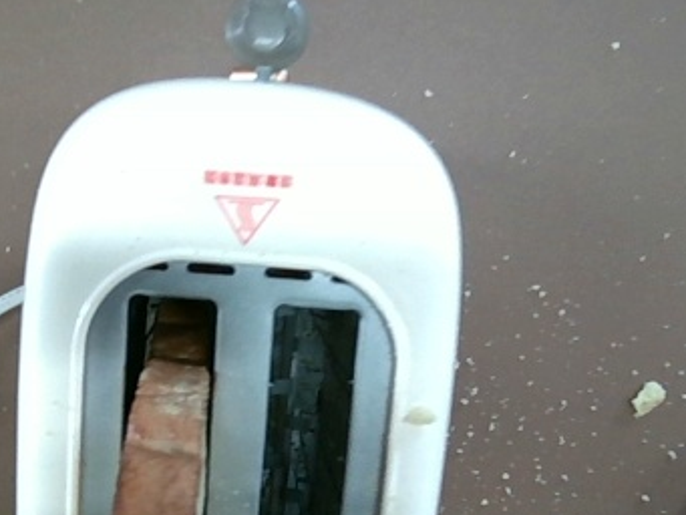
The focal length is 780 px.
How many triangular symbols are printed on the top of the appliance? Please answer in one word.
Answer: One
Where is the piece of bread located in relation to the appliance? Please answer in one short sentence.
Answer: The piece of bread is in the left slot of the toaster.
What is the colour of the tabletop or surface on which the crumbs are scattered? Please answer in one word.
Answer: Brown
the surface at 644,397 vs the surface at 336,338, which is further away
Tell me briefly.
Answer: The surface at 644,397, I'd say.
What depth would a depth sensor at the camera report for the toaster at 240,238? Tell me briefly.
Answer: It's roughly 21.5 cm from the lens.
